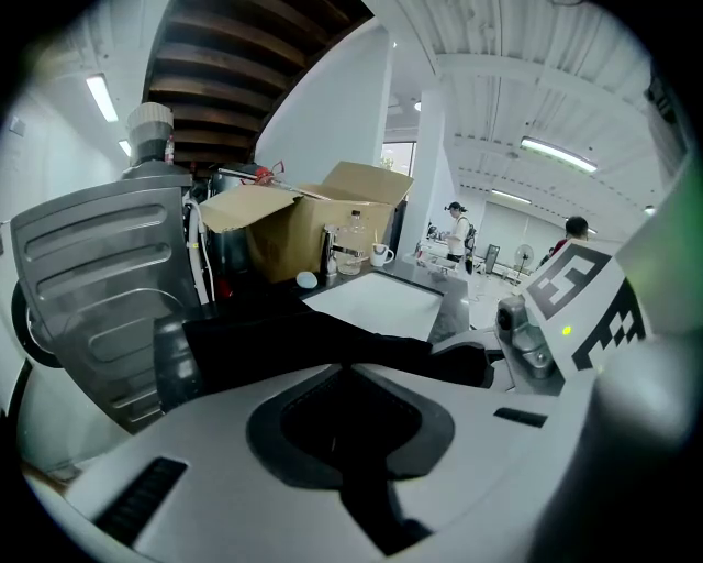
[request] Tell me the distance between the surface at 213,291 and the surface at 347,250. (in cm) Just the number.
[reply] 47.0
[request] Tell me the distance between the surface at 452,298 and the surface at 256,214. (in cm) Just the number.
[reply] 63.2
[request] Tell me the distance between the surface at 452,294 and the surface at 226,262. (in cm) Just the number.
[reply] 150.4
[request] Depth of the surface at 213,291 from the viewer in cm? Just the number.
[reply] 46.7
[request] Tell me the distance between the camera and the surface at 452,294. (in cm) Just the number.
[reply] 55.2
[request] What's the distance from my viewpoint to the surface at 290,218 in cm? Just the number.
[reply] 49.6
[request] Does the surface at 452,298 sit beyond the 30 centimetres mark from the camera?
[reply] Yes.
